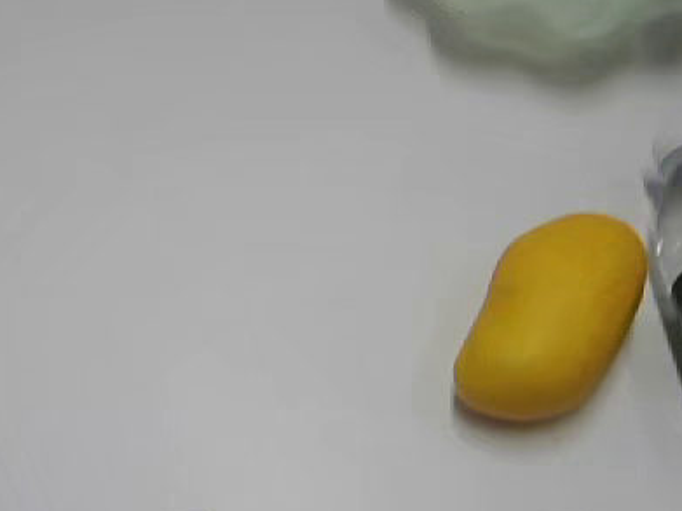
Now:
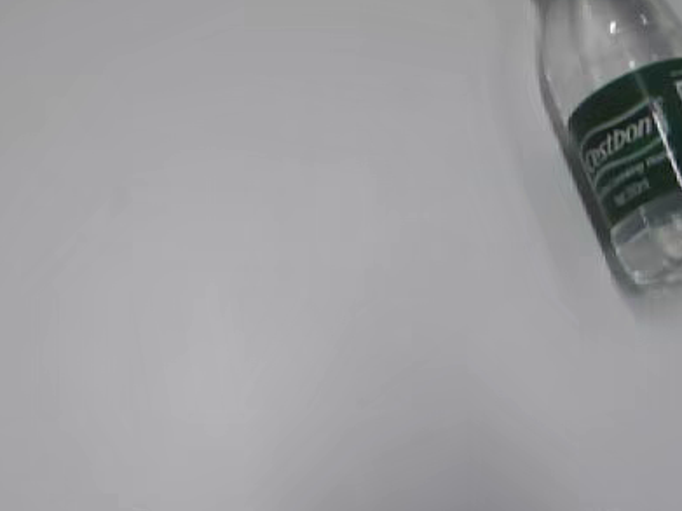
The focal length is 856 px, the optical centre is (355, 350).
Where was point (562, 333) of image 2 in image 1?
[641, 476]
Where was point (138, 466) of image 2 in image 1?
[207, 497]
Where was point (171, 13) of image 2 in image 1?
[337, 148]
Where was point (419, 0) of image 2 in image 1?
[549, 181]
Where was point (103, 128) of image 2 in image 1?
[257, 217]
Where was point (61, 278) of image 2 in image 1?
[186, 322]
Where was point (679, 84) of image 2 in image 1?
out of view
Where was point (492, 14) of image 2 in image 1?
[612, 204]
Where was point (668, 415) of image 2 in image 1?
out of view
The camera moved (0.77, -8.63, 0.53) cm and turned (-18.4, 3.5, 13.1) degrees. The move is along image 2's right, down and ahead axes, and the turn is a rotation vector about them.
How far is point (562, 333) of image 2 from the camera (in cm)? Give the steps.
Same point in image 1: (641, 476)
Lens distortion: small
With the camera's turn undone = (641, 476) rotated by (18.4, -3.5, -13.1) degrees = (578, 139)
Disparity in y = 139 − 333 = -194 px
Pixels from centre = 139 − 350 = -211 px
Depth = (focal length × move down − pixels from centre × move ahead) / disparity = (856 × (-8.63) − (-211) × 0.53) / (-194) = (-7387.28 − (-111.83)) / (-194) = -7275.45 / (-194) = 37.5 cm
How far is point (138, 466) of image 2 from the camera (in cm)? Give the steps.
Same point in image 1: (207, 497)
Lens distortion: small
With the camera's turn undone = (207, 497) rotated by (18.4, -3.5, -13.1) degrees = (160, 258)
Disparity in y = 258 − 466 = -208 px
Pixels from centre = 258 − 350 = -92 px
Depth = (focal length × move down − pixels from centre × move ahead) / disparity = (856 × (-8.63) − (-92) × 0.53) / (-208) = (-7387.28 − (-48.76)) / (-208) = -7338.52 / (-208) = 35.3 cm
